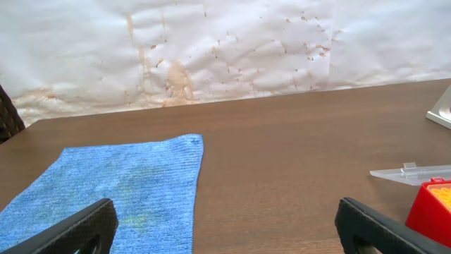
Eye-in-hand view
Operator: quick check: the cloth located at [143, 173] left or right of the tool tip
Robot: Confirmed: left.
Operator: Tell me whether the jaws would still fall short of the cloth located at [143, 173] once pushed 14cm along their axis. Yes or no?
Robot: Yes
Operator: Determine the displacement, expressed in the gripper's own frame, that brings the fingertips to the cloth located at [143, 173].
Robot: Move the gripper 14.4cm to the left, 16.5cm down and 22.7cm forward.
